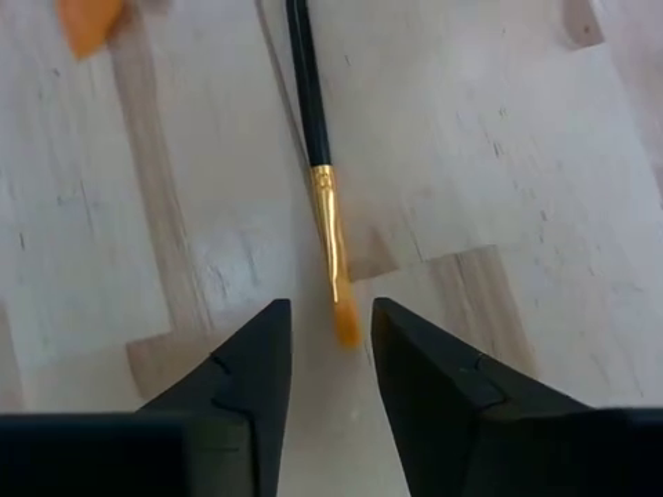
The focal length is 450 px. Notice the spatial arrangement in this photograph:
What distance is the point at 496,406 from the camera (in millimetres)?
61

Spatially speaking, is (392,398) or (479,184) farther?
(479,184)

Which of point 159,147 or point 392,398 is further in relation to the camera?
point 159,147

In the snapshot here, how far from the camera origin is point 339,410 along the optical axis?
0.12 meters

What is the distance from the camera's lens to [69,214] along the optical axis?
0.12m

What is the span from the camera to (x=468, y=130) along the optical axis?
0.400ft

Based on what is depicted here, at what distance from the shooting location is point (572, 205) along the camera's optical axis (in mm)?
121

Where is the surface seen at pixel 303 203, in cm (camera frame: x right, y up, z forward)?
(-0.8, 1.2, 12.0)

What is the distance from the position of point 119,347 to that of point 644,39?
0.532 ft

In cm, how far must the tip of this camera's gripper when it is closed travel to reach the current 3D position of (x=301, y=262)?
1.9

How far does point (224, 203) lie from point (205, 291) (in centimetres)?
2.4

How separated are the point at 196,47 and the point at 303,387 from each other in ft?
0.32

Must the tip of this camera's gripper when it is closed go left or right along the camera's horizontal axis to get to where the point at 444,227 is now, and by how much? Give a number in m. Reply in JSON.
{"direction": "right", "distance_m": 0.027}

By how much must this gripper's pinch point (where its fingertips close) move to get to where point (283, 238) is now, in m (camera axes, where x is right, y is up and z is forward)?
(-0.015, 0.020, 0.009)

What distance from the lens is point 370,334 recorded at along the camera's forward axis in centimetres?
11.7

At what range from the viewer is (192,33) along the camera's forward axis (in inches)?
4.84

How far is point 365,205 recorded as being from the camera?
0.12m

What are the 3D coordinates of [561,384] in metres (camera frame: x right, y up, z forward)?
(0.058, -0.034, 0.117)

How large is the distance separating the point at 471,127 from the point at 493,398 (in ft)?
0.26

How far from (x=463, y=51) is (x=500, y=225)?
4.8 cm

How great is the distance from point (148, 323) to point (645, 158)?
0.450ft

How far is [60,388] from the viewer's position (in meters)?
0.11

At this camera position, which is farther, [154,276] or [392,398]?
[154,276]

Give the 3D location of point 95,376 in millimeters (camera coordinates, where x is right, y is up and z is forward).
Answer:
(-62, -34, 115)

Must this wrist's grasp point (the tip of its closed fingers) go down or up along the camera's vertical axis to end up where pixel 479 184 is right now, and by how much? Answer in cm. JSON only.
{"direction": "up", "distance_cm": 3.5}
